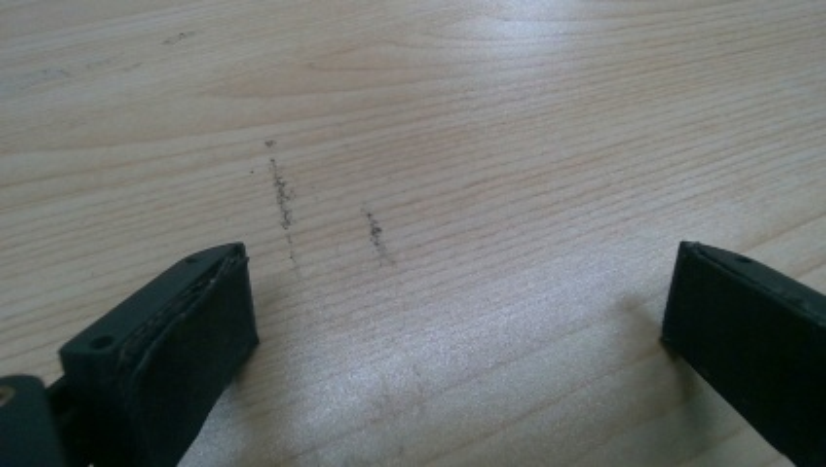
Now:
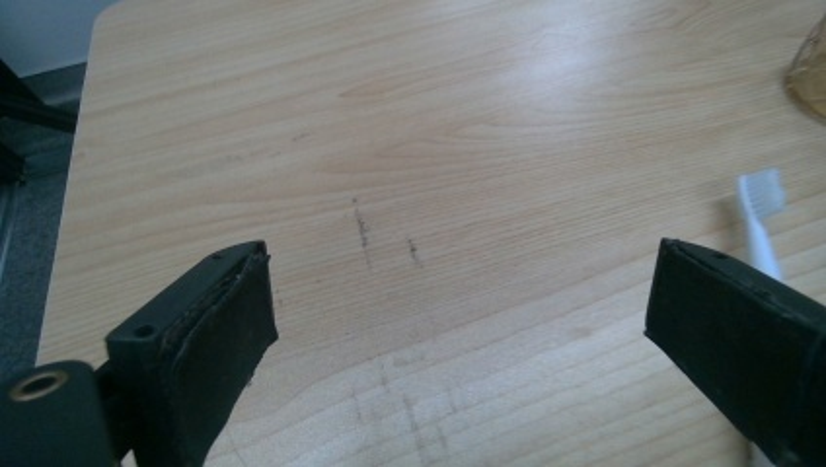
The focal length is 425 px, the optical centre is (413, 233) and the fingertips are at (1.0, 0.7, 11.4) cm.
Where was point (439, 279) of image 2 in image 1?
[426, 286]
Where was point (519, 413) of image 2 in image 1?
out of view
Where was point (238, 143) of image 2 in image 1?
[66, 47]
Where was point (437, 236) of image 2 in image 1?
[417, 205]
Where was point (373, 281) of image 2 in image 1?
[302, 292]
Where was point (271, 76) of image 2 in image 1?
out of view
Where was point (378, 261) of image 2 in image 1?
[312, 255]
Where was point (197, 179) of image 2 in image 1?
out of view
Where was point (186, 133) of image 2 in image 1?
out of view
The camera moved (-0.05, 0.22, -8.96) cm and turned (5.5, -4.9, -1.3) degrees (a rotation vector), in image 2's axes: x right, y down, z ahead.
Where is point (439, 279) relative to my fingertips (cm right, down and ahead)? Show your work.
Same point in image 1: (426, 286)
Lens distortion: small
With the camera's turn undone = (426, 286) rotated by (-5.5, 4.9, 1.3) degrees = (461, 329)
Parallax in y = 329 - 279 = 50 px
Pixels from centre = 329 - 233 = 96 px
Depth = (focal length × move down - pixels from centre × move ahead) / parallax = (425 × 0.22 - 96 × (-8.96)) / 50 = (93.5 - (-860.16)) / 50 = 953.66 / 50 = 19.1 cm
Right of the camera = (x - centre x) × depth / focal length = (439 - 413) × 19.1 / 425 = 1.2 cm
Down from the camera = (y - centre y) × depth / focal length = (279 - 233) × 19.1 / 425 = 2.1 cm
From the fingertips = (right, down, depth) - fingertips = (1.2, 2.1, 19.1) - (1.0, 0.7, 11.4) = (0.2, 1.4, 7.7) cm
Would the fingertips close on that exact spot? no
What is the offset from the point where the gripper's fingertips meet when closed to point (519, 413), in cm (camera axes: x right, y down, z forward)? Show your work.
Same point in image 1: out of view, so can't triangulate
Depth ≈ 15.8 cm
Right of the camera = (x - centre x) × depth / focal length = (519 - 413) × 15.8 / 425 = 3.9 cm
Down from the camera = (y - centre y) × depth / focal length = (413 - 233) × 15.8 / 425 = 6.7 cm
From the fingertips = (right, down, depth) - fingertips = (3.9, 6.7, 15.8) - (1.0, 0.7, 11.4) = (2.9, 6.0, 4.4) cm
Would the fingertips close on that exact spot? no
